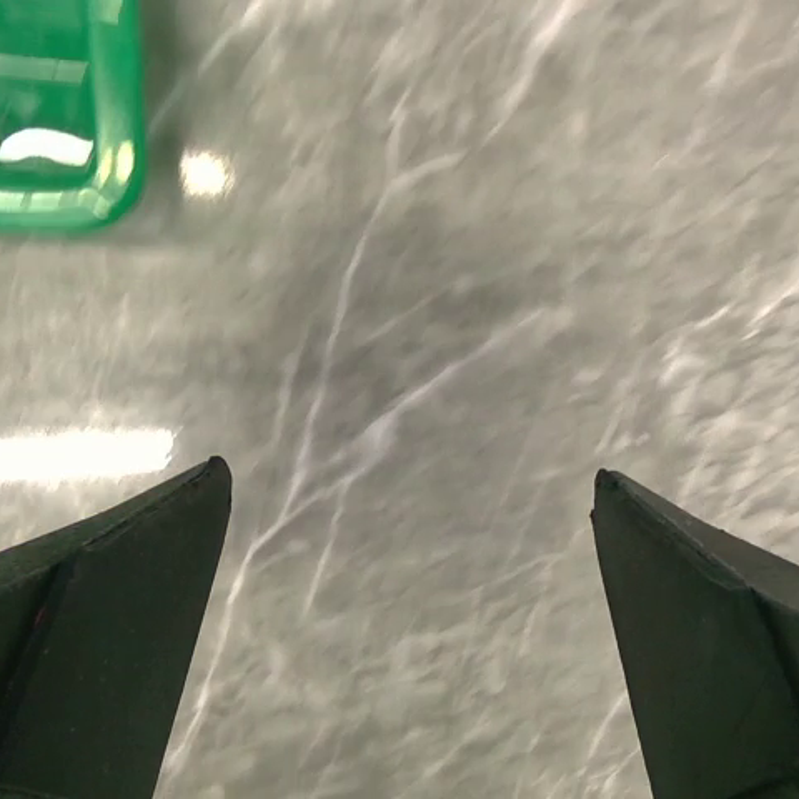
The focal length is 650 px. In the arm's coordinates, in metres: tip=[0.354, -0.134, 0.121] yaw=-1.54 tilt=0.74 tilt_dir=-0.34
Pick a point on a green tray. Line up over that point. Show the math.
Green tray: pixel (40, 148)
Going straight down, the gripper lands at: (336, 396)
Offset right in the picture ~ -0.090 m
Offset up in the picture ~ 0.084 m
Picture right, in the arm's axes = (cos(yaw), sin(yaw)) = (cos(-1.54), sin(-1.54)) = (0.031, -1.000)
Picture up, in the arm's axes = (-sin(yaw), cos(yaw)) = (1.000, 0.031)
Move = offset right * picture right + offset up * picture up = -0.090 * (0.031, -1.000) + 0.084 * (1.000, 0.031) = (0.081, 0.093) m
New position = tip + move = (0.354, -0.134) + (0.081, 0.093) = (0.435, -0.041) m
Distance to move = sqrt(0.081**2 + 0.093**2) = 0.123 m
Lined up already (within 0.02 m)? 0.123 >= 0.02, so no
